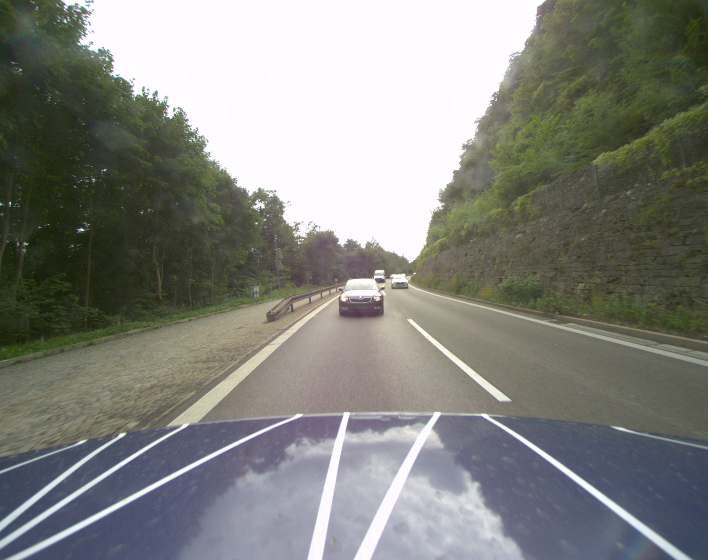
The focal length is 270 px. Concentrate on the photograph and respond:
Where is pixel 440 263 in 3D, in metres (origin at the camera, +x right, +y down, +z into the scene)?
(9.18, -1.75, 28.99)

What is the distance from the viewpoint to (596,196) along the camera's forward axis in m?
9.94

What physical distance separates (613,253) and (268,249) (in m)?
47.7

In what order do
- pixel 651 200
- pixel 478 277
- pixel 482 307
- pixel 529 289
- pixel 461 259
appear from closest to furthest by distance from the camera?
pixel 651 200 → pixel 529 289 → pixel 482 307 → pixel 478 277 → pixel 461 259

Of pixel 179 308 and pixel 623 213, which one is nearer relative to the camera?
pixel 623 213

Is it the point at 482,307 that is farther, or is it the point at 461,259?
the point at 461,259

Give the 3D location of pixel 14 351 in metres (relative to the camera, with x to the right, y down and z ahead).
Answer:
(-11.20, 2.34, 8.54)

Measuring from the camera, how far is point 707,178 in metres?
6.36

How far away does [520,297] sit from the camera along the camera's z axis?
11152 millimetres

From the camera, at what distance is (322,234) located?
191 feet

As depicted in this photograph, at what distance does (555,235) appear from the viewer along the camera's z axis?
11.0 m

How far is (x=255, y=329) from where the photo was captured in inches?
365

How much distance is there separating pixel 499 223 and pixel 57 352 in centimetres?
2176

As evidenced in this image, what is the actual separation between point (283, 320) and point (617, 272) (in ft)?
36.2

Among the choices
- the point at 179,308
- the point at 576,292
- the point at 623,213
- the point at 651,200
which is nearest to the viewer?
the point at 651,200

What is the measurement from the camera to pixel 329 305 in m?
15.4

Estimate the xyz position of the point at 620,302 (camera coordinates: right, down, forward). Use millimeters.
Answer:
(7434, 615, 7734)

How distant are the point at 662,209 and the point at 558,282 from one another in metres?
3.67

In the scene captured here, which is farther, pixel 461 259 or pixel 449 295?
pixel 461 259

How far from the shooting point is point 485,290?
615 inches

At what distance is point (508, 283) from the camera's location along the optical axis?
40.6ft

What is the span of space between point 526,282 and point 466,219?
475 inches

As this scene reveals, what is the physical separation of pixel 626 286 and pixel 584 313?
121 cm
